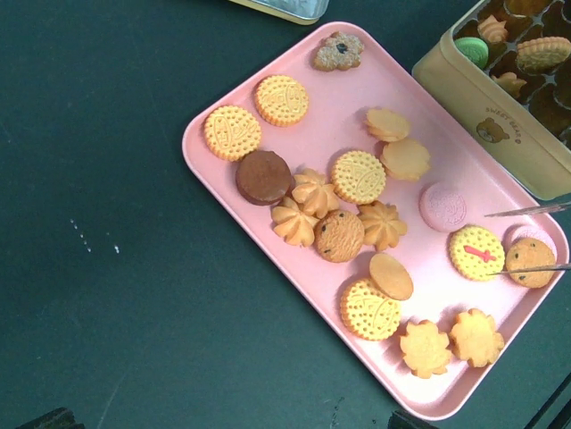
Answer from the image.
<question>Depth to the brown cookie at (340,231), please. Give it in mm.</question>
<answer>About 309 mm from the camera.</answer>
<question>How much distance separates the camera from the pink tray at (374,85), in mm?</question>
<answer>I'd estimate 365 mm.</answer>
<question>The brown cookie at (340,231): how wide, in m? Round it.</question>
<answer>0.04 m or so.</answer>
